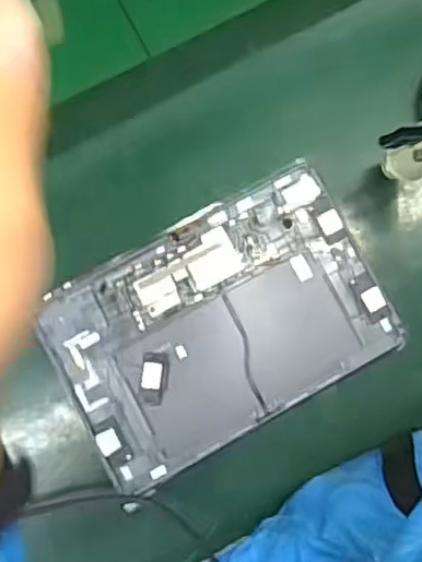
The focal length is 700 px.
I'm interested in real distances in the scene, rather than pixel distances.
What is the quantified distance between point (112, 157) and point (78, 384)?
0.612 feet

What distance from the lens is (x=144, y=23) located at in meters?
0.623

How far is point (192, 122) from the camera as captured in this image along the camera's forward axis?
1.946ft

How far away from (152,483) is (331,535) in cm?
15.7

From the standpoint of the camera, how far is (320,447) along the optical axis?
23.26 inches

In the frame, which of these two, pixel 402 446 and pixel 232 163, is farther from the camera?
pixel 232 163

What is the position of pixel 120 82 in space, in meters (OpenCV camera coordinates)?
(-0.073, -0.165, 0.574)

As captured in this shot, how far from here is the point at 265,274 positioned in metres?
0.569

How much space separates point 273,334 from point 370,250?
11.2 cm

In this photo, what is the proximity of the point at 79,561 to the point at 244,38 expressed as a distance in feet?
1.471

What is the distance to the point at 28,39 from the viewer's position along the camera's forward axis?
192 mm

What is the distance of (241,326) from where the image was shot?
57.2 cm

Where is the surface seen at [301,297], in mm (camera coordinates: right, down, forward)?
(74, 13, 567)

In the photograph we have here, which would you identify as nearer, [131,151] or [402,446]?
[402,446]

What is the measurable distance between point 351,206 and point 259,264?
10.1 centimetres

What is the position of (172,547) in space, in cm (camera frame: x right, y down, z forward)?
(-2.9, 21.5, 59.9)

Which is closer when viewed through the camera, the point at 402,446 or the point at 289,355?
the point at 402,446

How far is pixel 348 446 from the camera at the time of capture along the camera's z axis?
0.590 metres

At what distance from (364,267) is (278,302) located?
7.6 cm

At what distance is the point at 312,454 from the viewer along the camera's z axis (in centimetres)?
59.2

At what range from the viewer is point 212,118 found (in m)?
0.592
